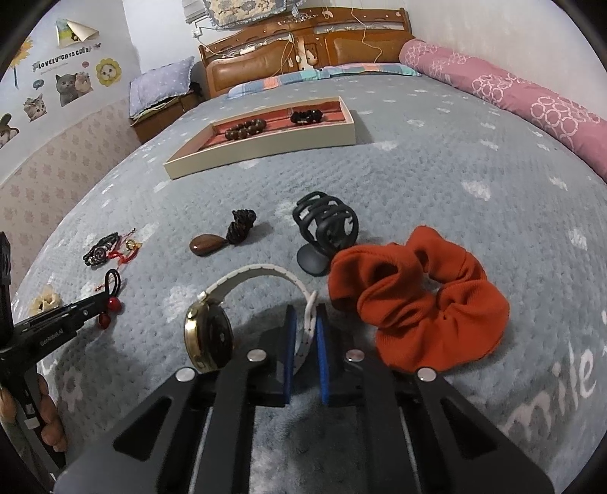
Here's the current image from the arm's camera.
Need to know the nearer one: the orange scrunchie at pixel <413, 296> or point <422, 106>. the orange scrunchie at pixel <413, 296>
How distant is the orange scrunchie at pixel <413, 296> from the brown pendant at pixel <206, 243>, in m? 0.177 metres
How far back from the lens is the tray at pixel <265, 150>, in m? 0.327 metres
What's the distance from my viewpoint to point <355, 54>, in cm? 129.6 centimetres
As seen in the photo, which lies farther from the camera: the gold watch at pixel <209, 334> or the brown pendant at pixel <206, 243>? the brown pendant
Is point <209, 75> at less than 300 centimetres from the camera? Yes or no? yes
